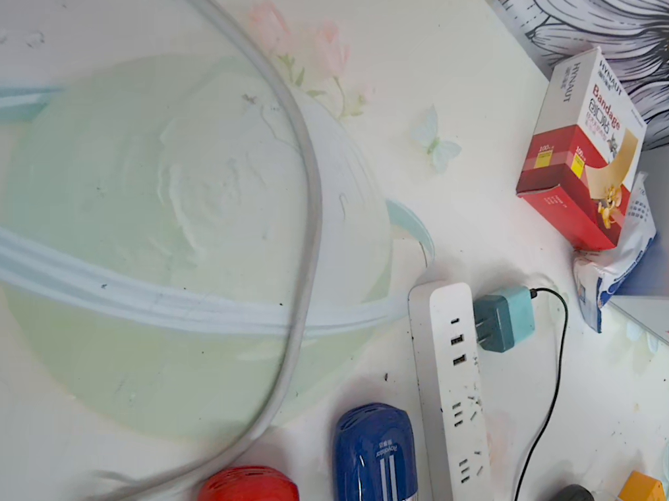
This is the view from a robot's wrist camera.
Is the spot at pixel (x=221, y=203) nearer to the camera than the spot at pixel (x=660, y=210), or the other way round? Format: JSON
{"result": "spot at pixel (x=221, y=203)"}
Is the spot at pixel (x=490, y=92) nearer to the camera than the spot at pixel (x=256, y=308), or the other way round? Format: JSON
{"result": "spot at pixel (x=256, y=308)"}
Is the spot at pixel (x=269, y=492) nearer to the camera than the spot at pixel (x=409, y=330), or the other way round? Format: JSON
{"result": "spot at pixel (x=269, y=492)"}
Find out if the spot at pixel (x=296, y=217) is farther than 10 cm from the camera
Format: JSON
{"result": true}
